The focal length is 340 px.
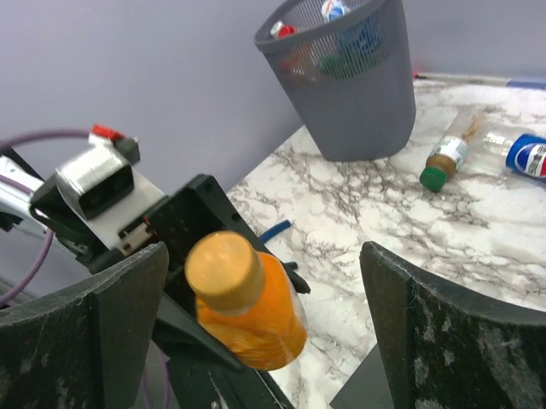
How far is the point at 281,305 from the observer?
0.201 m

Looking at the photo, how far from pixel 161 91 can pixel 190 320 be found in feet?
2.112

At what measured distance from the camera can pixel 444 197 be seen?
558 millimetres

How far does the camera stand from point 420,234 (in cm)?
53.4

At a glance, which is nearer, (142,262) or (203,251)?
(142,262)

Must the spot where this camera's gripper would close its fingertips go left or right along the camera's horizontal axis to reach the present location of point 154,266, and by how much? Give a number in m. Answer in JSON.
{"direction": "left", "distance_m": 0.043}

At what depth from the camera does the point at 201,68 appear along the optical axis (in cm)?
76.4

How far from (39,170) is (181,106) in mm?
319

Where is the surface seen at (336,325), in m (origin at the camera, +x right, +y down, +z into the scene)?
(0.091, 0.176, 0.496)

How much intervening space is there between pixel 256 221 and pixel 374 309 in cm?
61.6

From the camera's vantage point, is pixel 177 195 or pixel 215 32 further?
pixel 215 32

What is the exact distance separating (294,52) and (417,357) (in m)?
0.548

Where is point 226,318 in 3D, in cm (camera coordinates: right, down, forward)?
(-2.8, 6.4, 19.2)

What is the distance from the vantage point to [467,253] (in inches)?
18.82

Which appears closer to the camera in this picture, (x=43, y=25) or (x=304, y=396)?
(x=304, y=396)

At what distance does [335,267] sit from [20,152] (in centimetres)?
62.9

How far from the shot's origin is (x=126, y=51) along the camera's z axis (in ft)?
2.199

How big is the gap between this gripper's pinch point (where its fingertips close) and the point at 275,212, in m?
0.579

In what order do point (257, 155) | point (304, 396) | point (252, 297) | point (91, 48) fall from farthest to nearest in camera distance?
point (257, 155), point (91, 48), point (304, 396), point (252, 297)

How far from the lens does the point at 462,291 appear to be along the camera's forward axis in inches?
3.46

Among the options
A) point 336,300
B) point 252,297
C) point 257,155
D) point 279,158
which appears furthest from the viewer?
point 257,155

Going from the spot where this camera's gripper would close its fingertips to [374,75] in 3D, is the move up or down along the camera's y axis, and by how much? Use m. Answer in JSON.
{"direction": "up", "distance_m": 0.242}

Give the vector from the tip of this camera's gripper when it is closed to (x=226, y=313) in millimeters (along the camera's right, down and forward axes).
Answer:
(-22, 40, 37)

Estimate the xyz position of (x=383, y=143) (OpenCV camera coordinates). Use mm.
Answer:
(214, -126, 664)

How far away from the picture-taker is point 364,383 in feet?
1.324

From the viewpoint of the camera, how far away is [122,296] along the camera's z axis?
10.7cm

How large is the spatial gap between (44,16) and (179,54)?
0.800 feet
